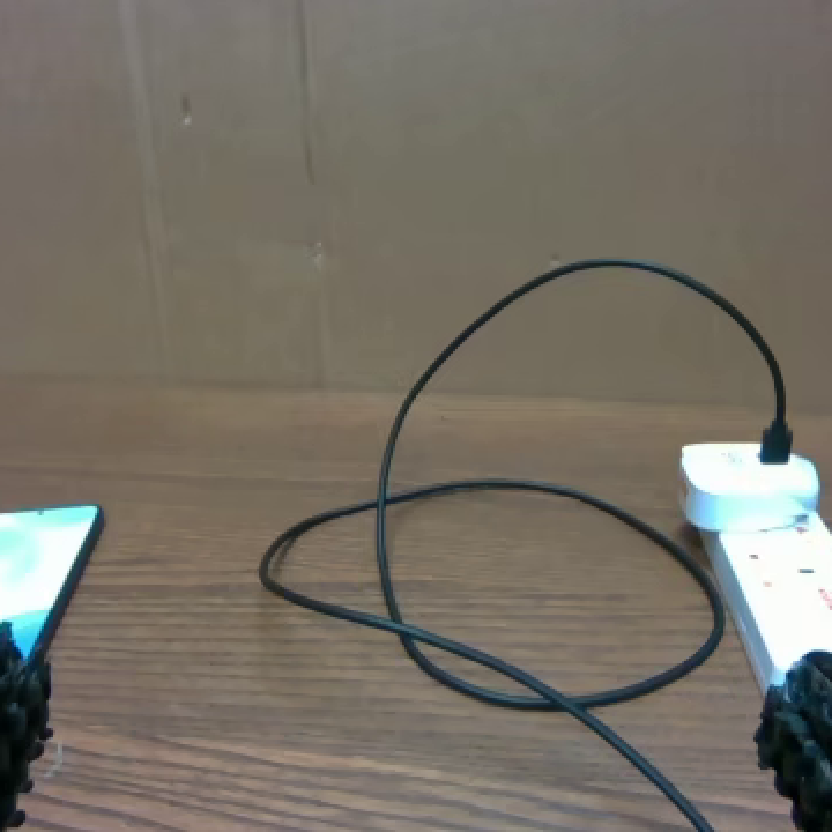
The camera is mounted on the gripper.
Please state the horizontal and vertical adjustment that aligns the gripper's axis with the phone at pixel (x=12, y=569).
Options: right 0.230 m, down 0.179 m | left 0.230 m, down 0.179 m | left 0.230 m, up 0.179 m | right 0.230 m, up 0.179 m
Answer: left 0.230 m, down 0.179 m
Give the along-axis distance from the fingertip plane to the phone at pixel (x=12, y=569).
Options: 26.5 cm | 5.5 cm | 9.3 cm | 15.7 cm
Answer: 26.5 cm
